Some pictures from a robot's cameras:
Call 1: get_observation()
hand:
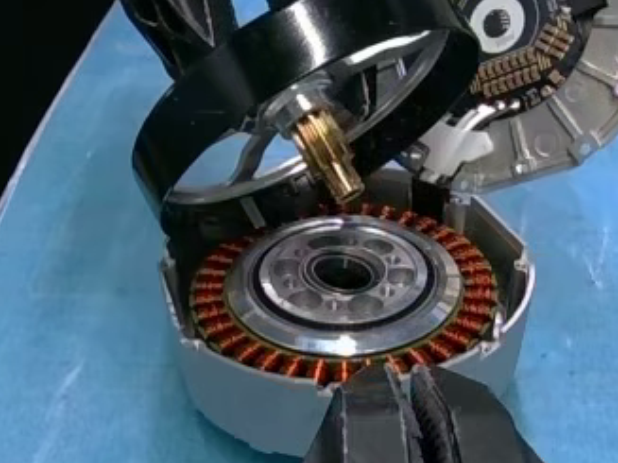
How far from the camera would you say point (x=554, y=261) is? 0.248 meters
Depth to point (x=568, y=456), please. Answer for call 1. 0.186 meters
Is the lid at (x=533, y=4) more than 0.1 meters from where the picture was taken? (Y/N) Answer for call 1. Y
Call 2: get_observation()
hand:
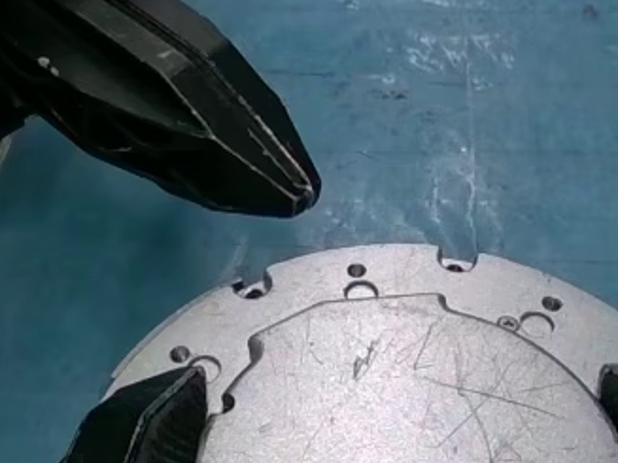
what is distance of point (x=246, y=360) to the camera 0.099 meters
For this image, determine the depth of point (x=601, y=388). 0.095 meters
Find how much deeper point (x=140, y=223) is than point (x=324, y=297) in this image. 0.088 meters
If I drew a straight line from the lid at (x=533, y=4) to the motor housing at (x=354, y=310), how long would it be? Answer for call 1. 0.100 meters
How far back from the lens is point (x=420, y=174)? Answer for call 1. 0.216 meters
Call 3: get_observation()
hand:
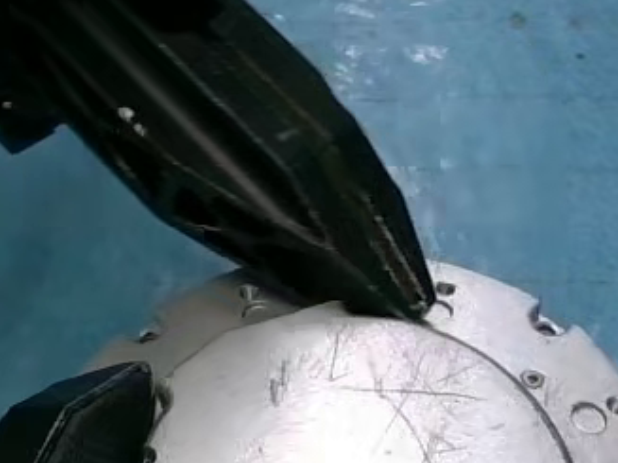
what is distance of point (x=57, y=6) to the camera 0.109 meters
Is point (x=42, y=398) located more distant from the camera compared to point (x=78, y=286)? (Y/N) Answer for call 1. N
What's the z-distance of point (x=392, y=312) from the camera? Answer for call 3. 0.104 meters
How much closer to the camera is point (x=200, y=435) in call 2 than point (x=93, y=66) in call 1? 0.283 meters
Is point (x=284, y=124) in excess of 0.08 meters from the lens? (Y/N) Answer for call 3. Y
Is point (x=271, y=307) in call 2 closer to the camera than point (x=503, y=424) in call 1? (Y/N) N
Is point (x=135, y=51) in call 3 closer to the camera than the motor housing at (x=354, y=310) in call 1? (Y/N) Y
